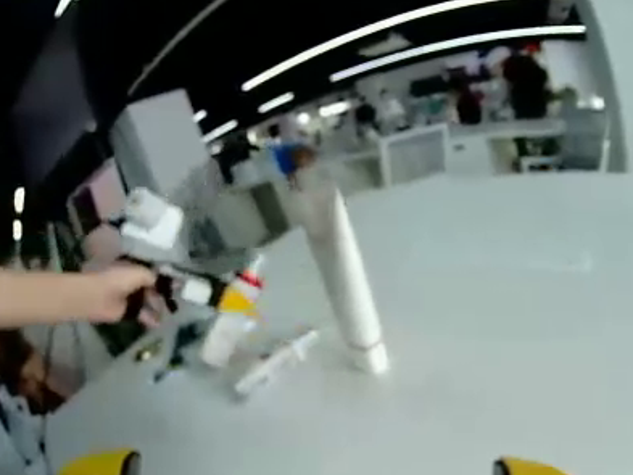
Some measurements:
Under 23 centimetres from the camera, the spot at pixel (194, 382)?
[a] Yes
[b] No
[b] No
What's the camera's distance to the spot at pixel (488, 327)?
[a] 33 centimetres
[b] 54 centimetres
[a] 33 centimetres
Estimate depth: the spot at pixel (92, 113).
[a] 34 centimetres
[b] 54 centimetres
[b] 54 centimetres
